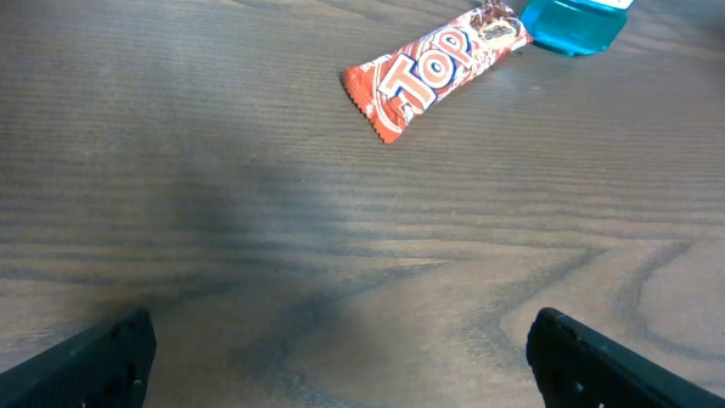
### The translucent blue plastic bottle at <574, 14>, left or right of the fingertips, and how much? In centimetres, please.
18.1 cm to the right

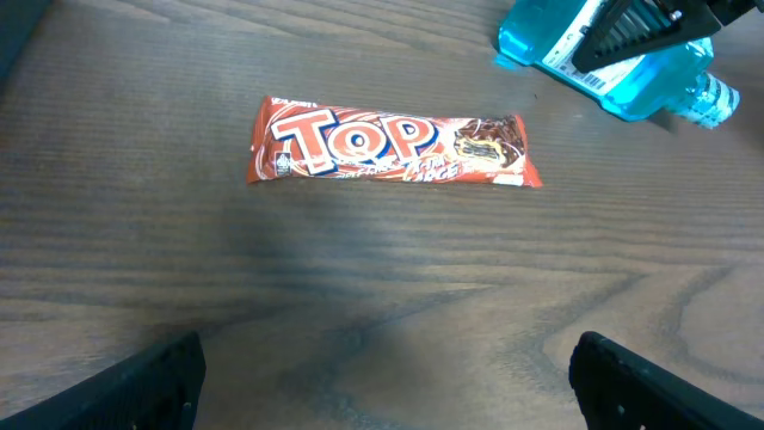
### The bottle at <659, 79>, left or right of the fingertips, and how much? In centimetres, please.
20.0 cm to the right

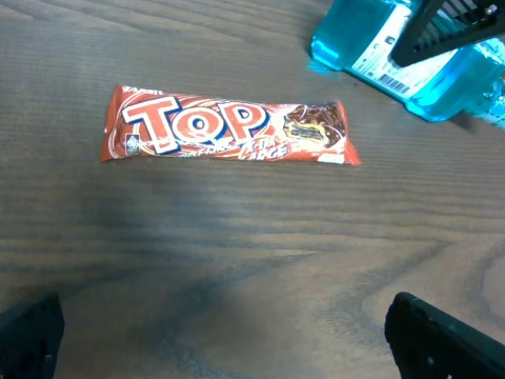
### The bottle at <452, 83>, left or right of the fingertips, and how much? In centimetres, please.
18.6 cm to the right

